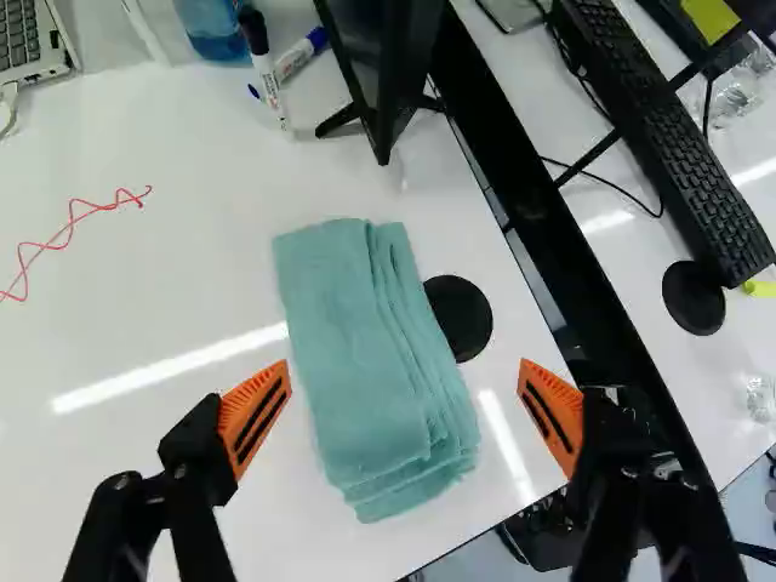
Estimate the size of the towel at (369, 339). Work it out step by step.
Physical size ≈ 25.0 cm
Opposite edges: (334, 219), (418, 504)
Size in pixels = √((418 − 334)² + (504 − 219)²) = 297 px
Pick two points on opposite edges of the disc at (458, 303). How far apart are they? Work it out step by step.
Physical size ≈ 8.5 cm
Opposite edges: (445, 275), (481, 350)
Size in pixels = √((481 − 445)² + (350 − 275)²) = 83 px
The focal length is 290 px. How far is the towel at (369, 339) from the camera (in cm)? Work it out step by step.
Distance from the camera = focal length × physical size ÷ size in pixels = 290 × 25.0 ÷ 297 = 24.4 cm
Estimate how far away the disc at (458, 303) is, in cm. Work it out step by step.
Distance from the camera = focal length × physical size ÷ size in pixels = 290 × 8.5 ÷ 83 = 29.7 cm
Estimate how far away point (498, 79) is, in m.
0.365
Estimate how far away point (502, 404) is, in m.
0.283
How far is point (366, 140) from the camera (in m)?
0.328
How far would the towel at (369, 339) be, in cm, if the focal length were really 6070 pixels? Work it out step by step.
Distance from the camera = focal length × physical size ÷ size in pixels = 6070 × 25.0 ÷ 297 = 510.9 cm
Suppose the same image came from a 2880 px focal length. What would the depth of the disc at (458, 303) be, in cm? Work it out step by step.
Distance from the camera = focal length × physical size ÷ size in pixels = 2880 × 8.5 ÷ 83 = 294.9 cm
